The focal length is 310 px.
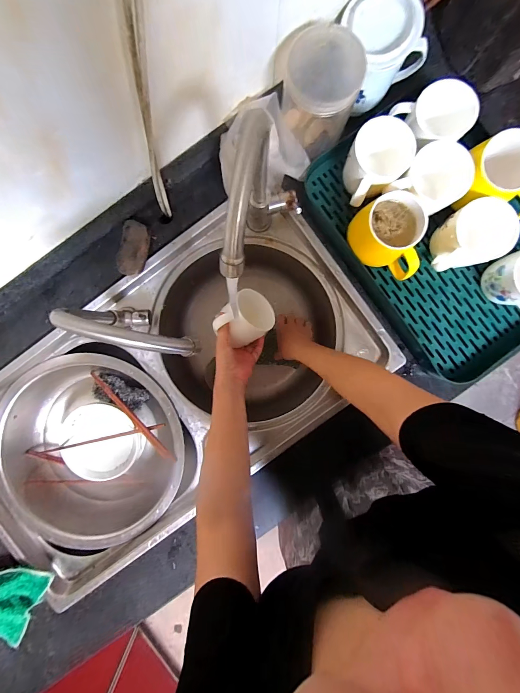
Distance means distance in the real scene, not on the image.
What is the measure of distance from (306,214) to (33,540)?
0.744m

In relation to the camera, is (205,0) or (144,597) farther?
(144,597)

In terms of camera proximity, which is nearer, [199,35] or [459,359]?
[199,35]

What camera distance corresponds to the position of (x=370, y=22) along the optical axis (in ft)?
1.339

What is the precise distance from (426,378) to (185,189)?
525mm

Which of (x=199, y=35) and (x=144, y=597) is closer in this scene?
(x=199, y=35)

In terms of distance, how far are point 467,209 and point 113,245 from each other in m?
0.546

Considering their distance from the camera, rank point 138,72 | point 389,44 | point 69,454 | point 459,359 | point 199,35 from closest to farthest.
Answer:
point 138,72, point 199,35, point 389,44, point 459,359, point 69,454

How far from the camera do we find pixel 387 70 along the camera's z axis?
43.7cm

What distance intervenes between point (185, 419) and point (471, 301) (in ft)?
1.719

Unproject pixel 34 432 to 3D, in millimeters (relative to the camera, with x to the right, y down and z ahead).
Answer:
(-445, 170, 609)

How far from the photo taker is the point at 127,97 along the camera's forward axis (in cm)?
33.2

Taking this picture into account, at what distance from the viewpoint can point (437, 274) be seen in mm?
520

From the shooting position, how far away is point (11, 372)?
0.537 meters

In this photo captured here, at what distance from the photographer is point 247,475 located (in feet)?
1.469

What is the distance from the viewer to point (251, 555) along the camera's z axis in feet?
1.246

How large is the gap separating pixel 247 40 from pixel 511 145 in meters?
0.380

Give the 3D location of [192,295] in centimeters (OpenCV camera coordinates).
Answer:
(-14.4, -10.9, 66.2)

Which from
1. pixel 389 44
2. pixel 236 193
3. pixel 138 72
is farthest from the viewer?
pixel 389 44

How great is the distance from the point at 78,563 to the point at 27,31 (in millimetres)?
723

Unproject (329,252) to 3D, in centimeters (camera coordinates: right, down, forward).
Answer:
(11.7, -15.8, 53.1)

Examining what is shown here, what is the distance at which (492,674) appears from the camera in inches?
7.20

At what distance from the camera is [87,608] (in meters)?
0.543
